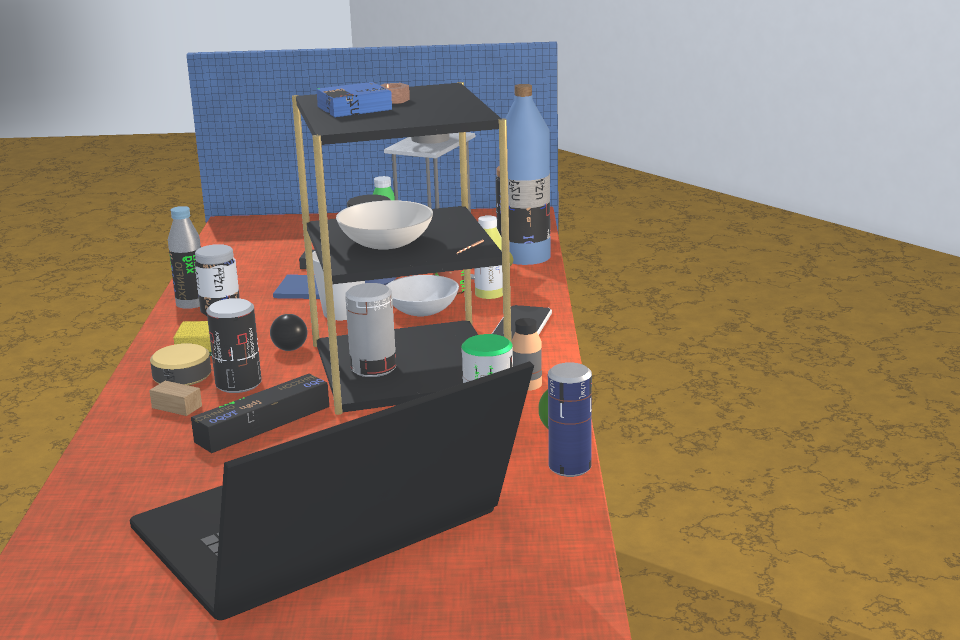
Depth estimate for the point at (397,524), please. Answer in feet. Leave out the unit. 4.6
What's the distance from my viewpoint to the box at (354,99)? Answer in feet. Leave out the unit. 5.6
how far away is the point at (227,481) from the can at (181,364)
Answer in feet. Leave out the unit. 2.2
